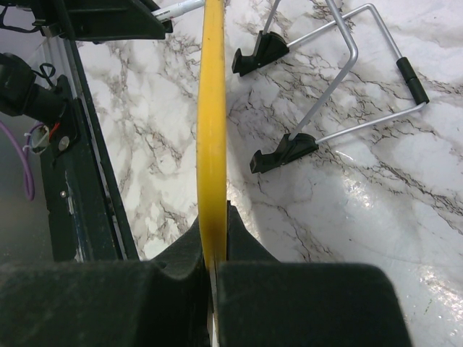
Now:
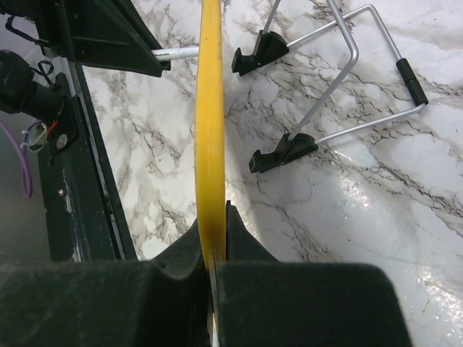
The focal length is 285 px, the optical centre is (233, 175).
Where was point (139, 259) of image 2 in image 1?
[141, 259]
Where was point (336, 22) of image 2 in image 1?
[336, 21]
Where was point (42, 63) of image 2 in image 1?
[44, 65]
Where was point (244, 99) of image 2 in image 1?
[244, 99]
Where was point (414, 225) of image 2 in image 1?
[416, 224]
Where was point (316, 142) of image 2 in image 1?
[317, 141]
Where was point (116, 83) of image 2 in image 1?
[117, 85]
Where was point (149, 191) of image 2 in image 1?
[150, 192]
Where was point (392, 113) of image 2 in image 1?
[393, 112]
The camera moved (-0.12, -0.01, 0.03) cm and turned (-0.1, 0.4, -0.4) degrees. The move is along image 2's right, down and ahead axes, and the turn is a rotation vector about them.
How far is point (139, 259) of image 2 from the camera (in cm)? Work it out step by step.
Match in image 1: (141, 259)
Lens distortion: small
Corrected for the turn = (141, 259) rotated by (0.1, -0.4, 0.4) degrees = (138, 258)
Disparity in x = 138 - 139 = -1 px, too small to triangulate
Depth ≈ 37.0 cm
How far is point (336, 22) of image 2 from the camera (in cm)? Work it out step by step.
Match in image 1: (336, 21)
Lens distortion: small
Corrected for the turn = (336, 21) rotated by (0.1, -0.4, 0.4) degrees = (335, 21)
Disparity in x = 335 - 336 = -1 px, too small to triangulate
Depth ≈ 32.1 cm
